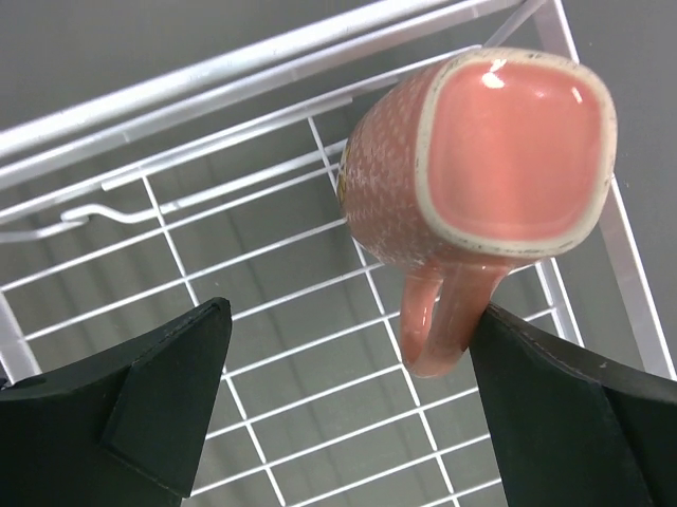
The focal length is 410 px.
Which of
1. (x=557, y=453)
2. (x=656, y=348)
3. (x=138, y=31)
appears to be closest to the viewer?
(x=557, y=453)

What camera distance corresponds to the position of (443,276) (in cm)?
12.0

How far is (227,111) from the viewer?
23.4cm

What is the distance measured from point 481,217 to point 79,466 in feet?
0.308

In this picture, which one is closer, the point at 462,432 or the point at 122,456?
the point at 122,456

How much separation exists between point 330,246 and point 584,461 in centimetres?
18.4

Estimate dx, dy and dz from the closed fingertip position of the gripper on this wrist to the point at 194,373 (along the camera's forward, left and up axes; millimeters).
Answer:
(-34, 43, -14)

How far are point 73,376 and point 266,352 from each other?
0.175 metres

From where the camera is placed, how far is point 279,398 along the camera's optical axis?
25.3 cm

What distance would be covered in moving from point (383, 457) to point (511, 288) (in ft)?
0.437

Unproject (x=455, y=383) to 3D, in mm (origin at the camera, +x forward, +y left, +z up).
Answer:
(258, -70, -81)

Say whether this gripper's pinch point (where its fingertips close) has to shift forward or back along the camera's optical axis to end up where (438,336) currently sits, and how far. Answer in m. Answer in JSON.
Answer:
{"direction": "back", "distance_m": 0.018}

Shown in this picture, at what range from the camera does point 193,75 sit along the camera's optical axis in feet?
0.332

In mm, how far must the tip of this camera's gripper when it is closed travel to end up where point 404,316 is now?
42

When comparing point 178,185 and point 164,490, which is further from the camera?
point 178,185

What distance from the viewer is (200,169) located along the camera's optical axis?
0.237 m

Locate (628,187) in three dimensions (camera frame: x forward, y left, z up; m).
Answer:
(0.250, -0.174, 0.041)

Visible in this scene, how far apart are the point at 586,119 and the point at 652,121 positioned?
20.2cm

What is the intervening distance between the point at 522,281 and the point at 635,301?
0.103m

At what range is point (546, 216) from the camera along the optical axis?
3.94 inches

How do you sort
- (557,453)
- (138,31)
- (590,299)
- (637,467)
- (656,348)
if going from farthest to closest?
(590,299)
(138,31)
(656,348)
(557,453)
(637,467)

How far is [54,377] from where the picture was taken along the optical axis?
0.079 meters

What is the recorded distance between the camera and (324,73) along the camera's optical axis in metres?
0.234

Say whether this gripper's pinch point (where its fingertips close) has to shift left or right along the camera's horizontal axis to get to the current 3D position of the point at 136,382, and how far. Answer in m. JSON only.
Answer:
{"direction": "left", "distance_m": 0.044}

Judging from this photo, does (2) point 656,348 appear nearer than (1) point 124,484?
No

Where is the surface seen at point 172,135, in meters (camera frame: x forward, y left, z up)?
(0.234, 0.098, 0.068)

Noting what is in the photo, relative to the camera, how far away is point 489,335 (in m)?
0.123
